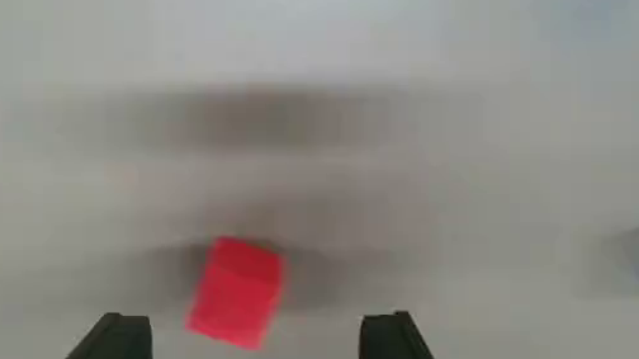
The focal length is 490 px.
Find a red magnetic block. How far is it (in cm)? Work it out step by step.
Position in the image: (240, 288)
Endpoints: (223, 338), (255, 246)
Apparent size = √((255 - 223)² + (338 - 246)²) = 97 px
Actual size ≈ 4.5 cm
Depth = focal length × actual size / apparent size = 490 × 4.5 / 97 = 22.7 cm
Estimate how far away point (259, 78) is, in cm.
22.5
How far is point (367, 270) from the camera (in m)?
0.251
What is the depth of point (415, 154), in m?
0.236
